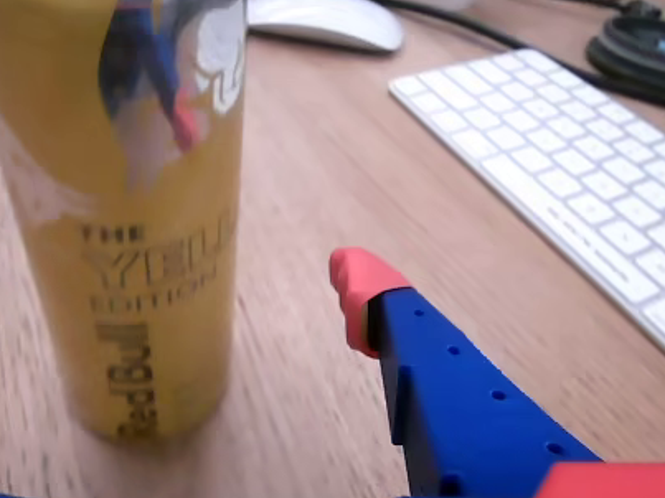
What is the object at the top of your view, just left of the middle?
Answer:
It is a computer mouse.
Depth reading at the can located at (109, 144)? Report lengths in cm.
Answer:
10.6 centimetres
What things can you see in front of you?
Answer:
I can see a drink can, a keyboard, a mouse and some black cables on a wooden surface, along with part of my gripper.
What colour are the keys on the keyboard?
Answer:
White
